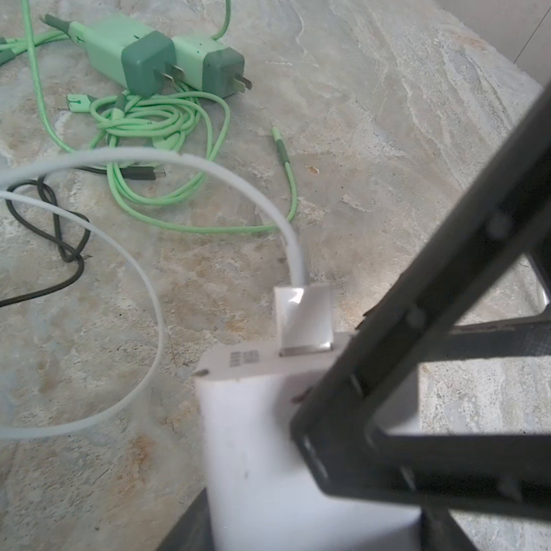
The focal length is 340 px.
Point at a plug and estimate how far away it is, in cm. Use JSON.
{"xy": [209, 67], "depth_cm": 26.2}
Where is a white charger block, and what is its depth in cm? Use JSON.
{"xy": [297, 542], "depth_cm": 7.1}
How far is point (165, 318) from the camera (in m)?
0.21
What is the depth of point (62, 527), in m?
0.16
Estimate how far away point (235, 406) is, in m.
0.07
